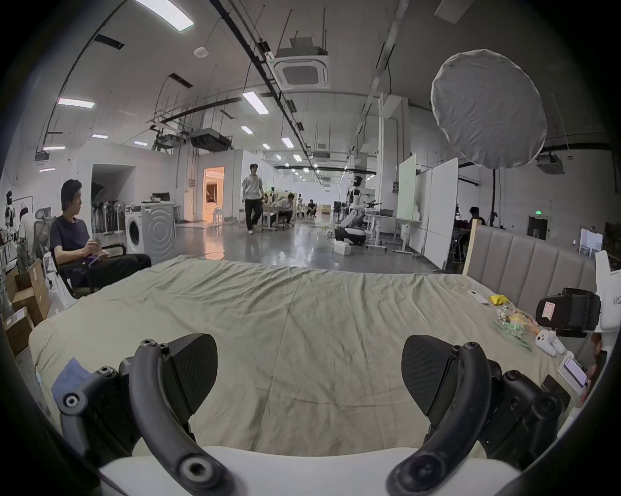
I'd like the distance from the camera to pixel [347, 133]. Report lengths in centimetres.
Approximately 654.2 centimetres.

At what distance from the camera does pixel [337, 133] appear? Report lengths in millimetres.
Maybe 6645 millimetres.

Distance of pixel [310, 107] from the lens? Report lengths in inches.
That's 218.2 inches.

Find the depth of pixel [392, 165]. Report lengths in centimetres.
Around 514.8 centimetres.

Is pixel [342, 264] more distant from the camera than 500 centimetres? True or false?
False.

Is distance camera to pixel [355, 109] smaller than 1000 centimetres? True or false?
True.

